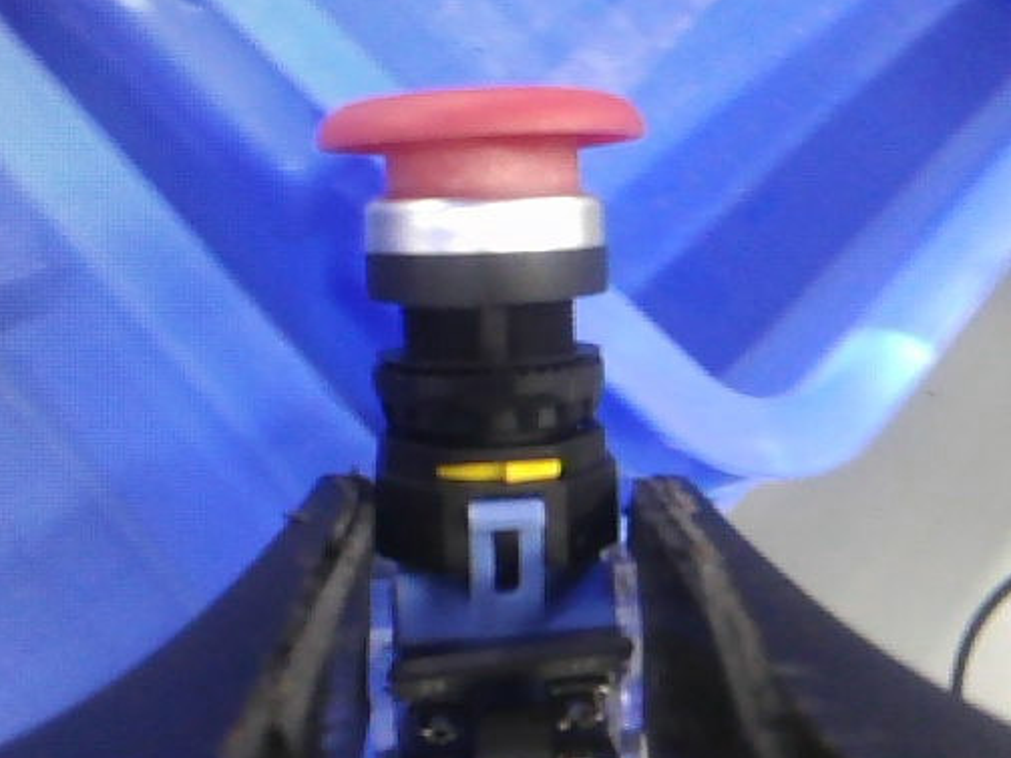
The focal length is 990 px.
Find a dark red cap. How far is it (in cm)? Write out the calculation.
Pixel: (503, 141)
Edges: (320, 142), (601, 142)
Span in the image = 601 − 320 = 281 px
Physical span ≈ 3.2 cm
Distance = focal length × physical span / span in the image = 990 × 3.2 / 281 = 11.3 cm
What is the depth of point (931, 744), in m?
0.062
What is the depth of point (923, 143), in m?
0.493
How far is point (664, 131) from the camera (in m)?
0.459
